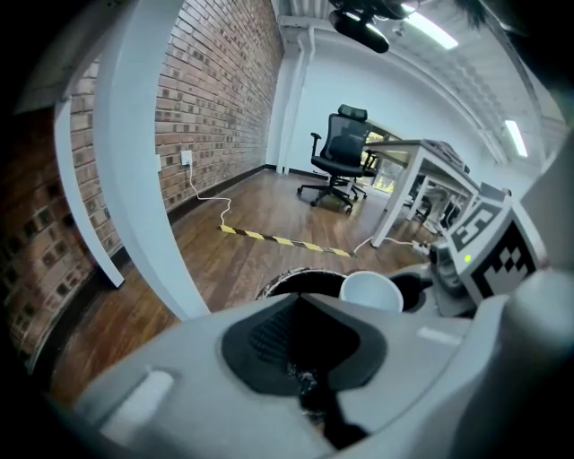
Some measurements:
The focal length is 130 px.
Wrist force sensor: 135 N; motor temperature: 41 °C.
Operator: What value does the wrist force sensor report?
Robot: The wrist force sensor reports 135 N.
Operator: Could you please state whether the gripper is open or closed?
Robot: It is not clear from this view whether the gripper is open or closed.
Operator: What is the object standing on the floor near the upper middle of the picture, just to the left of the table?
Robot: It is a black office chair with a headrest and a wheeled base.
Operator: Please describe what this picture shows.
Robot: The picture shows a wide-angle view from a robot-mounted or hand-held camera of an office with a wooden floor, a brick wall, furniture, a strip of black and yellow tape on the floor, and a white rounded object near the gripper.
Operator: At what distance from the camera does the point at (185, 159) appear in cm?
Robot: 63.3
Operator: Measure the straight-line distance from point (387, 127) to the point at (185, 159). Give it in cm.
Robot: 297.3
